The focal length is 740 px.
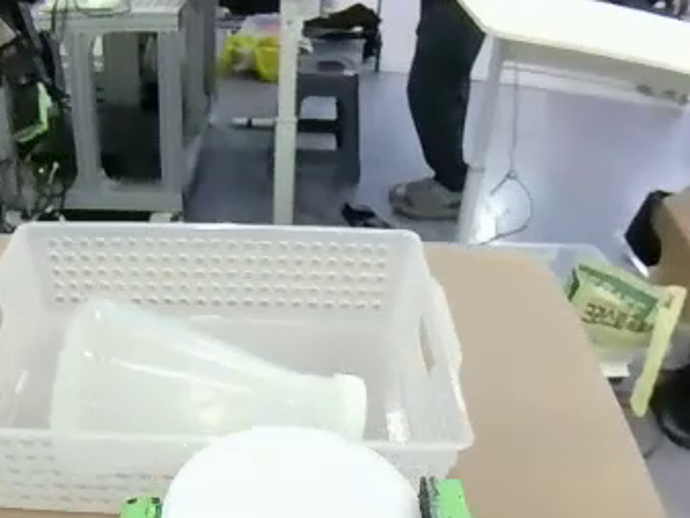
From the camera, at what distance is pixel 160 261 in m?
0.51

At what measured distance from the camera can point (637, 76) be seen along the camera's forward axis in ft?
5.14

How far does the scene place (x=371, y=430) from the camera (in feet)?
1.50

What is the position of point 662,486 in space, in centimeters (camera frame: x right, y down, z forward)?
(75.3, 50.6, 157.4)

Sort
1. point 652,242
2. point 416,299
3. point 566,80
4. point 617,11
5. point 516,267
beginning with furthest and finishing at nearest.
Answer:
point 566,80 > point 652,242 > point 617,11 > point 516,267 > point 416,299

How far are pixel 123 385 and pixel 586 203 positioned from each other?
8.619 ft

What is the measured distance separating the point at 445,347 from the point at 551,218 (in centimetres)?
230.9

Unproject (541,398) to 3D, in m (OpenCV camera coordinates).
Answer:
(0.138, 0.094, 0.500)

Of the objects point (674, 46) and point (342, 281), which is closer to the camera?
point (342, 281)

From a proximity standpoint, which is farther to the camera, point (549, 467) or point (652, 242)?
point (652, 242)

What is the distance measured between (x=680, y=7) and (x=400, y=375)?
606.8cm

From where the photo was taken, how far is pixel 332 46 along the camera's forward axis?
12.569ft

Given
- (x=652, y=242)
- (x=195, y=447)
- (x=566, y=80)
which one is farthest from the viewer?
(x=566, y=80)

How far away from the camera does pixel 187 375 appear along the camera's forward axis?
0.38m

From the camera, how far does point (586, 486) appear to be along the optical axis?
0.43 meters

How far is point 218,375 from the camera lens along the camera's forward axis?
385mm

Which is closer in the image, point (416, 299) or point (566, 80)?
point (416, 299)

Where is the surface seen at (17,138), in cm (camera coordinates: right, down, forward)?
(-104.5, -41.6, 222.9)

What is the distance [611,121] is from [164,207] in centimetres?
241.0

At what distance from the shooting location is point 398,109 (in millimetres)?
3421

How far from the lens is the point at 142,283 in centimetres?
52.2

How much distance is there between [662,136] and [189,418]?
12.295 feet

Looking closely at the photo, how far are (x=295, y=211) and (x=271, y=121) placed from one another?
0.79 m
